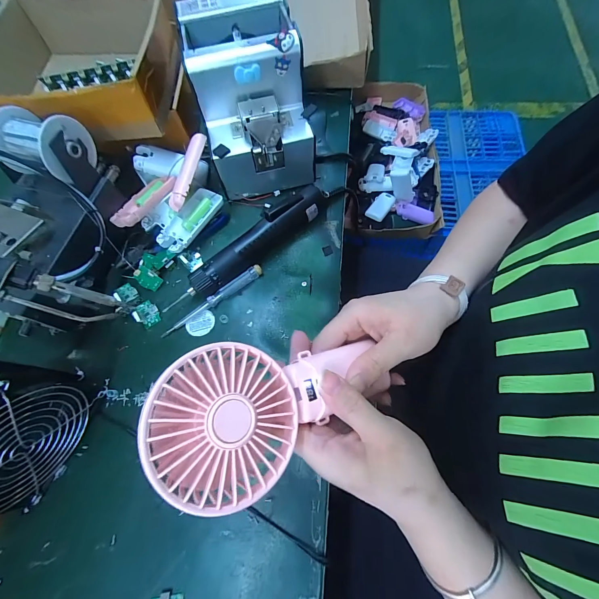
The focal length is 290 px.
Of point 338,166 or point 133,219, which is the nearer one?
point 133,219

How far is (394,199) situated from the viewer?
719 millimetres

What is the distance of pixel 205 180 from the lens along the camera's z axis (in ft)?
1.35

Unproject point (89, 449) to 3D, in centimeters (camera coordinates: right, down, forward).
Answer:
(-22.3, 15.9, 31.0)

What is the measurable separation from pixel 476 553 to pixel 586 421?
115mm

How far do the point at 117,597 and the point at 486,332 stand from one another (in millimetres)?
390

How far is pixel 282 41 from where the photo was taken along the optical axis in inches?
11.78

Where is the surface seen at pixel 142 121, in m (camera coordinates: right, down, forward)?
(-0.185, -0.209, 0.343)

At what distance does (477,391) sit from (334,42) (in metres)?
1.33

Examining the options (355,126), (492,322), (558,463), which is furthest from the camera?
(355,126)

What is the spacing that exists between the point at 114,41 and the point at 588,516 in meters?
0.71

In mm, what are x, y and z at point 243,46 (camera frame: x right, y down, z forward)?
(-58, -263, 303)

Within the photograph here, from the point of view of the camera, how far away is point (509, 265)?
227 millimetres

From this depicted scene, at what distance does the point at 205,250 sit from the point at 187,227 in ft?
0.12

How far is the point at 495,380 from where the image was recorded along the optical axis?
21.0 cm

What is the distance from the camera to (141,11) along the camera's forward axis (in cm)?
40.3

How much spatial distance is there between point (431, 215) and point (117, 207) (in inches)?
25.84

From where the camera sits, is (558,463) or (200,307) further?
(200,307)

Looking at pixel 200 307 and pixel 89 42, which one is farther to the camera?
pixel 89 42

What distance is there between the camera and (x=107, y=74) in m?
0.37

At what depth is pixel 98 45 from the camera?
1.414 feet

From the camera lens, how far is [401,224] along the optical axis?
2.284 ft

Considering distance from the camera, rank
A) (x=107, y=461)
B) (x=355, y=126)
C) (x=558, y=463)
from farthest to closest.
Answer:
(x=355, y=126) > (x=107, y=461) > (x=558, y=463)
